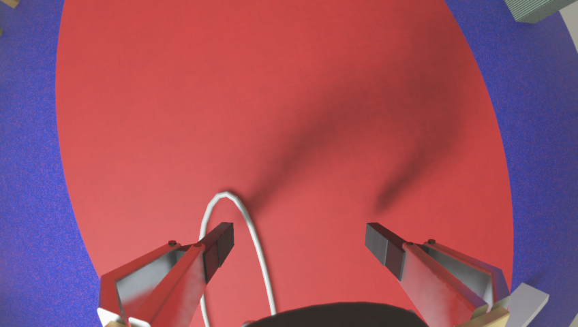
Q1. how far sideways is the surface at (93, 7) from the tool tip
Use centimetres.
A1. Left by 26.6 cm

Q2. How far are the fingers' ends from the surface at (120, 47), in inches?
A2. 10.3 in

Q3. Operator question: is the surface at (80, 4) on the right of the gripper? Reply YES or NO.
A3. NO

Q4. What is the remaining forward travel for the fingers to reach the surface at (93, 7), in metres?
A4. 0.020 m

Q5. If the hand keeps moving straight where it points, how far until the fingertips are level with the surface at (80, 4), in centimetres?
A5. 1.9 cm

